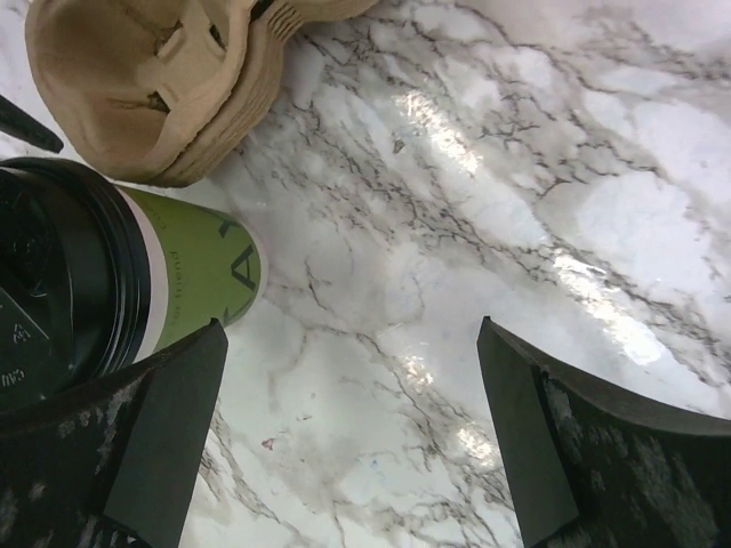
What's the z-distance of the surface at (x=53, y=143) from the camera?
Depth: 135 millimeters.
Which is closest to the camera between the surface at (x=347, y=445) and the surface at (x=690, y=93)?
The surface at (x=690, y=93).
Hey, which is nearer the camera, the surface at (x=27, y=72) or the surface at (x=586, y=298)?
The surface at (x=586, y=298) is closer to the camera.
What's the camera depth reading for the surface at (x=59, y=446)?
71 millimeters from the camera.
